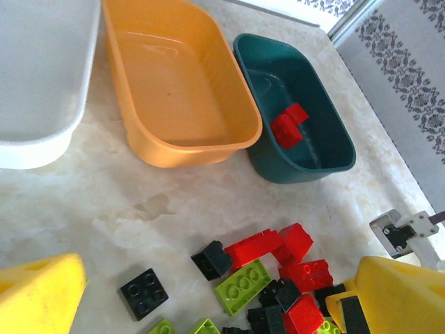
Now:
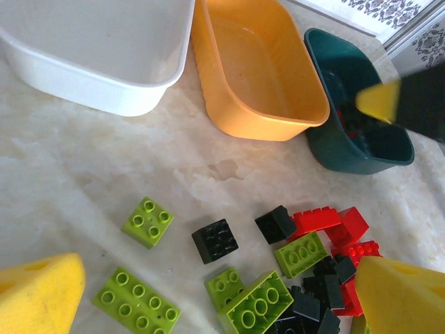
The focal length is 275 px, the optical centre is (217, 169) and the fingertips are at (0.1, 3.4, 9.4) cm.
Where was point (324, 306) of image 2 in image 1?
out of view
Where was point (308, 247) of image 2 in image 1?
[250, 276]
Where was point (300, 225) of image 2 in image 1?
[237, 257]
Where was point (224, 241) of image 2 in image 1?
[151, 294]
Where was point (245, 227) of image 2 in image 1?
[180, 268]
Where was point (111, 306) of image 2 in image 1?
out of view
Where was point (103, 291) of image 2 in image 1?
out of view
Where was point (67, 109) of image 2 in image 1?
out of view
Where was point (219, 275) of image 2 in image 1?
[150, 331]
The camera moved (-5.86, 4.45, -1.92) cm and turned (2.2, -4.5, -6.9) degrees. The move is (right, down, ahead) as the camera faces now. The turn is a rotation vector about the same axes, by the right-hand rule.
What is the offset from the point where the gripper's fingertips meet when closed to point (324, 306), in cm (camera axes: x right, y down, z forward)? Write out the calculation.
Same point in image 1: out of view, so can't triangulate
Depth ≈ 26.6 cm
Right of the camera ≈ 10.4 cm
Down from the camera ≈ 13.5 cm
Offset = (right, down, depth) − fingertips = (10.4, 13.5, 26.6) − (0.1, 3.4, 9.4) = (10.3, 10.1, 17.2) cm
Between the fingers? no
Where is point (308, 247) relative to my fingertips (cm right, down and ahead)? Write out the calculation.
Same point in image 1: (250, 276)
Lens distortion: small
Without the rotation = (250, 276) rotated by (-2.2, 4.5, 6.9) degrees = (259, 294)
Disparity in x = 259 − 308 = -49 px
Pixels from centre = 259 − 217 = 42 px
Depth = (focal length × move right − pixels from centre × move ahead) / disparity = (275 × (-5.86) − 42 × (-1.92)) / (-49) = (-1611.5 − (-80.64)) / (-49) = -1530.86 / (-49) = 31.2 cm
Right of the camera = (x − centre x) × depth / focal length = (308 − 217) × 31.2 / 275 = 10.3 cm
Down from the camera = (y − centre y) × depth / focal length = (247 − 169) × 31.2 / 275 = 8.8 cm
Offset = (right, down, depth) − fingertips = (10.3, 8.8, 31.2) − (0.1, 3.4, 9.4) = (10.2, 5.4, 21.8) cm
Between the fingers? no
